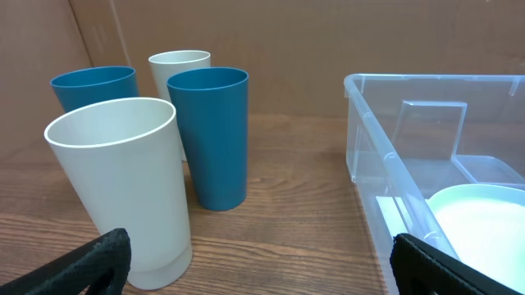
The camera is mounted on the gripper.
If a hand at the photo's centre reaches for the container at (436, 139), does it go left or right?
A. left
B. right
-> B.
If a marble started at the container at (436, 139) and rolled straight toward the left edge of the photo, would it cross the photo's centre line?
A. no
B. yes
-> B.
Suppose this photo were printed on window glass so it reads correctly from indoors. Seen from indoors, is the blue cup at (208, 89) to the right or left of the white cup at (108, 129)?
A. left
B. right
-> B.
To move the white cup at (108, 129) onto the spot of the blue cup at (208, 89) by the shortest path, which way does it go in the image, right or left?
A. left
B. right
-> B.
